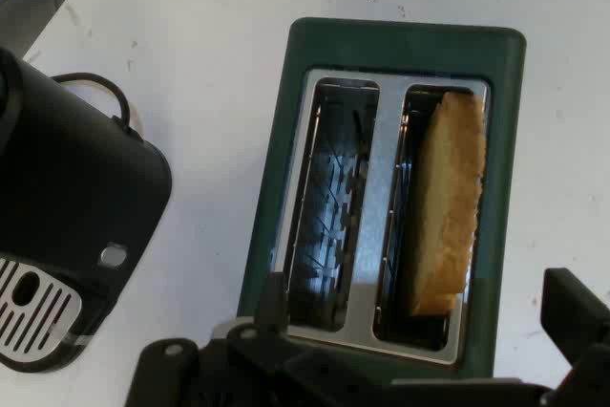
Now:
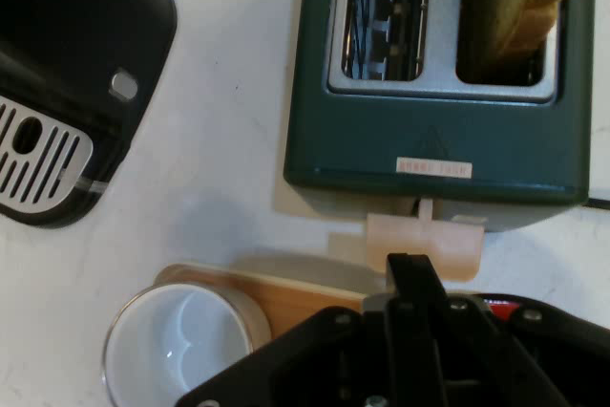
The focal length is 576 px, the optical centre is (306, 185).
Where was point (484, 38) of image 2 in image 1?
[407, 286]
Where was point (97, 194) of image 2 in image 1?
[82, 346]
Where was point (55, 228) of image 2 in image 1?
[42, 376]
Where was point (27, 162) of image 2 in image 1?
[23, 314]
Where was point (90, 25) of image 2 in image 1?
[83, 216]
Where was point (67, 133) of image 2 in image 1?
[60, 290]
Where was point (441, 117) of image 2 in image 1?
[357, 370]
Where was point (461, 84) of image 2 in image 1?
[376, 341]
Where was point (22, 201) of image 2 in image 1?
[14, 349]
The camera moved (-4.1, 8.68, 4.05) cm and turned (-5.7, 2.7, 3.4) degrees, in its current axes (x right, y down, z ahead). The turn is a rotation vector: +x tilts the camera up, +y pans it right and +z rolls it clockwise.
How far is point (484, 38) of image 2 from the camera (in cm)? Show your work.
Match in image 1: (407, 286)
Lens distortion: small
With the camera's turn undone = (407, 286) rotated by (5.7, -2.7, -3.4) degrees = (382, 222)
Parallax in y = 222 - 38 = 184 px
Pixels from centre = 222 - 185 = 37 px
Depth = (focal length · move down - pixels from centre · move ahead) / parallax = (576 · 8.68 - 37 · 4.05) / 184 = (4999.68 - 149.85) / 184 = 4849.83 / 184 = 26.4 cm
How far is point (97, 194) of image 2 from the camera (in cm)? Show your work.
Match in image 1: (82, 346)
Lens distortion: small
With the camera's turn undone = (82, 346) rotated by (5.7, -2.7, -3.4) degrees = (64, 302)
Parallax in y = 302 - 194 = 108 px
Pixels from centre = 302 - 185 = 117 px
Depth = (focal length · move down - pixels from centre · move ahead) / parallax = (576 · 8.68 - 117 · 4.05) / 108 = (4999.68 - 473.85) / 108 = 4525.83 / 108 = 41.9 cm
